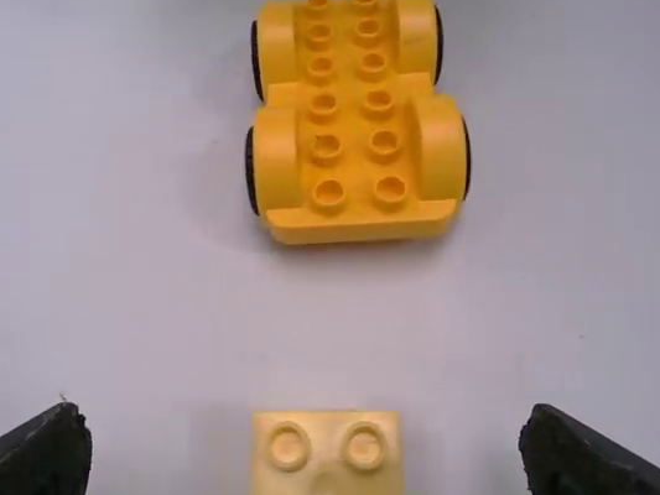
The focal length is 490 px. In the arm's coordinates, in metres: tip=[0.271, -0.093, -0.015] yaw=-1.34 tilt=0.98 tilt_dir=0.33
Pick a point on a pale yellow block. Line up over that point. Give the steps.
Pale yellow block: pixel (325, 482)
Spot straight below the gripper: (305, 438)
Offset right in the picture ~ 0.003 m
Offset up in the picture ~ -0.008 m
Picture right, in the arm's axes = (cos(yaw), sin(yaw)) = (cos(-1.34), sin(-1.34)) = (0.229, -0.973)
Picture up, in the arm's axes = (-sin(yaw), cos(yaw)) = (0.973, 0.229)
Move = offset right * picture right + offset up * picture up = 0.003 * (0.229, -0.973) + (-0.008) * (0.973, 0.229) = (-0.007, -0.005) m
Target = tip + move = (0.271, -0.093) + (-0.007, -0.005) = (0.264, -0.098) m
Length of the move = sqrt((-0.007)**2 + (-0.005)**2) = 0.009 m
Lined up before moving (within 0.02 m)? 0.009 < 0.02, so yes
